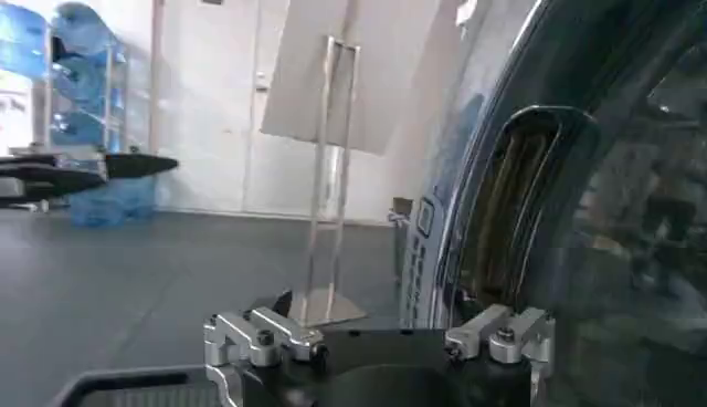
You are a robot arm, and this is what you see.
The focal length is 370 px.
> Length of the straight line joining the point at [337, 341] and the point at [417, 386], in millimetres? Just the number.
40
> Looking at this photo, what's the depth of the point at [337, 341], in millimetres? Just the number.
146
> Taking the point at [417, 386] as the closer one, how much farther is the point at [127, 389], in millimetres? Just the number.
453
